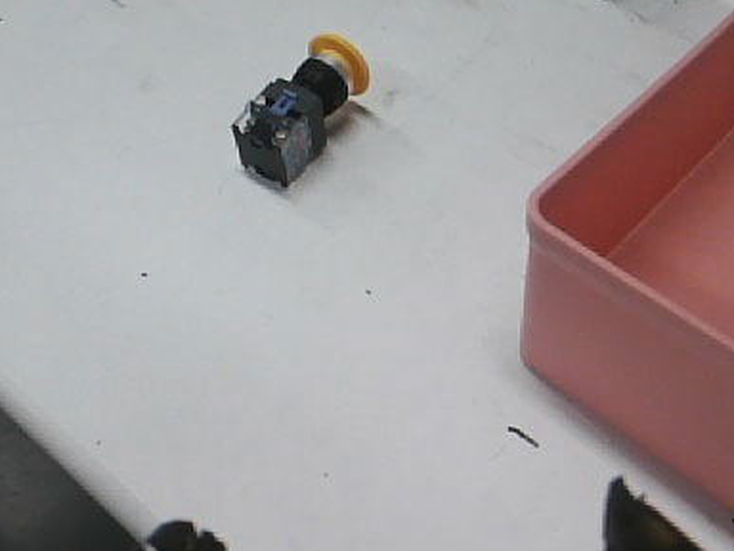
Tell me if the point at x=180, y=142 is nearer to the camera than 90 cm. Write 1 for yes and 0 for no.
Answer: 1
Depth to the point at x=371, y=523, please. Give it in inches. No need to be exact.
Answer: 15 in
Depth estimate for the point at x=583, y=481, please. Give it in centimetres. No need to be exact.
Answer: 39 cm
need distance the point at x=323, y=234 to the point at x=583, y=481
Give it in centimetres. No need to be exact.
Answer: 17 cm
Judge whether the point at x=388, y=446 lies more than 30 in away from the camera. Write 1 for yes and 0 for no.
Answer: 0
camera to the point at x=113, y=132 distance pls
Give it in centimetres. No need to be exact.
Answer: 51 cm
